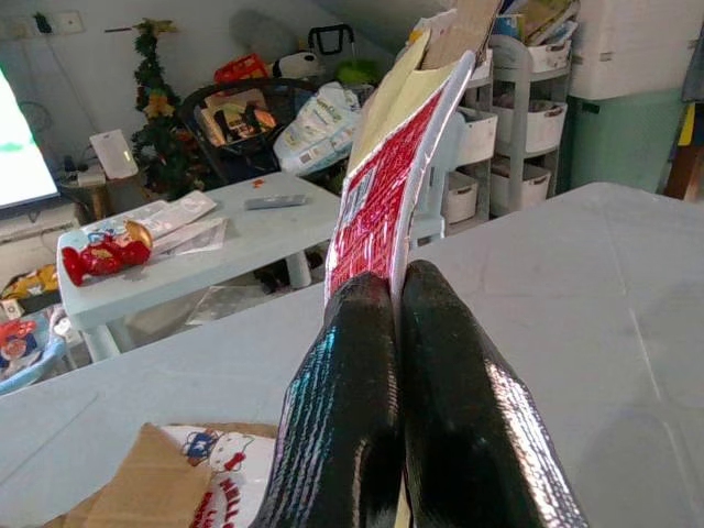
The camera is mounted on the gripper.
I want to know how far the spot at pixel (x=80, y=465) is from the camera. Spell it out.
Twenty-four centimetres.
How far is the spot at pixel (x=141, y=295) from where the picture was taken? Spell it out.
Ninety-two centimetres.
How far is the spot at pixel (x=411, y=277) from the spot at pixel (x=30, y=327)? Spell it out.
One hundred fifty-six centimetres.
